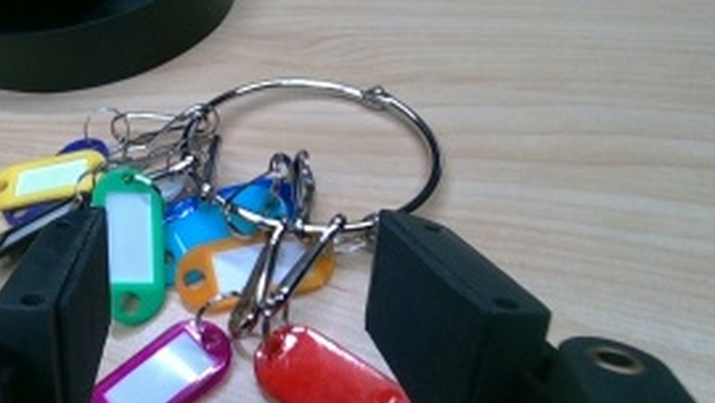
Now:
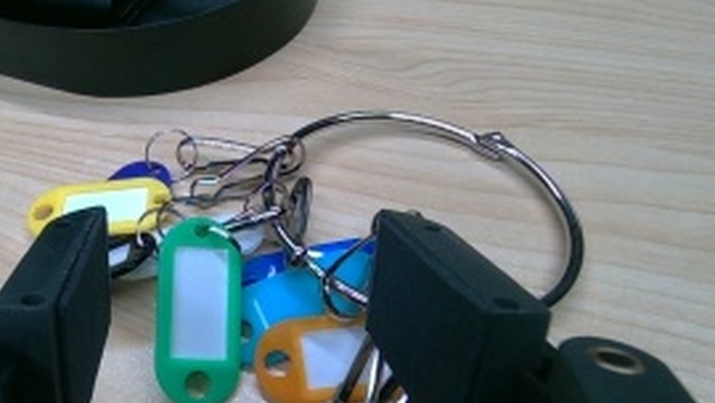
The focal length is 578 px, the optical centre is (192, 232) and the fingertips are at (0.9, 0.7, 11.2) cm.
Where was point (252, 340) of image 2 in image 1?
[174, 265]
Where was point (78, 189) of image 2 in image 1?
[28, 166]
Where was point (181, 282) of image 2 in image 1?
[113, 223]
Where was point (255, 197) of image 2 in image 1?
[175, 155]
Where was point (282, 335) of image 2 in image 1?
[196, 257]
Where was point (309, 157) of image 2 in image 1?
[223, 123]
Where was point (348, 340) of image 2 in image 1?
[249, 255]
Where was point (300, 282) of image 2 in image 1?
[210, 214]
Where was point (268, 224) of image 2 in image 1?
[185, 174]
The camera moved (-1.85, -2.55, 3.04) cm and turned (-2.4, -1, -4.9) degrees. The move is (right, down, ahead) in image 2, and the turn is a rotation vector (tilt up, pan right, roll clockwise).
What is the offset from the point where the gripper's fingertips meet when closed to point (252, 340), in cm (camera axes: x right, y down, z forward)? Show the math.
In image 1: (174, 265)
Lens distortion: small
With the camera's turn undone = (174, 265) rotated by (2.4, 1, 4.9) degrees = (182, 240)
Disparity in y = 240 - 340 = -100 px
Pixels from centre = 240 - 232 = 8 px
Depth = (focal length * move down - pixels from centre * move ahead) / disparity = (578 * (-2.55) - 8 * 3.04) / (-100) = (-1473.9 - 24.32) / (-100) = -1498.22 / (-100) = 15.0 cm
Right of the camera = (x - centre x) * depth / focal length = (252 - 192) * 15.0 / 578 = 1.6 cm
Down from the camera = (y - centre y) * depth / focal length = (340 - 232) * 15.0 / 578 = 2.8 cm
Offset = (right, down, depth) - fingertips = (1.6, 2.8, 15.0) - (0.9, 0.7, 11.2) = (0.7, 2.1, 3.8) cm
Is that point where the fingertips would close? no
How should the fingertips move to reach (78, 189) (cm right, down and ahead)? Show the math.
In image 1: (28, 166)
Lens distortion: small
With the camera's turn undone = (28, 166) rotated by (2.4, 1, 4.9) degrees = (45, 128)
Disparity in y = 128 - 189 = -61 px
Pixels from centre = 128 - 232 = -104 px
Depth = (focal length * move down - pixels from centre * move ahead) / disparity = (578 * (-2.55) - (-104) * 3.04) / (-61) = (-1473.9 - (-316.16)) / (-61) = -1157.74 / (-61) = 19.0 cm
Right of the camera = (x - centre x) * depth / focal length = (78 - 192) * 19.0 / 578 = -3.7 cm
Down from the camera = (y - centre y) * depth / focal length = (189 - 232) * 19.0 / 578 = -1.4 cm
Offset = (right, down, depth) - fingertips = (-3.7, -1.4, 19.0) - (0.9, 0.7, 11.2) = (-4.6, -2.1, 7.8) cm
Is that point where the fingertips would close? no
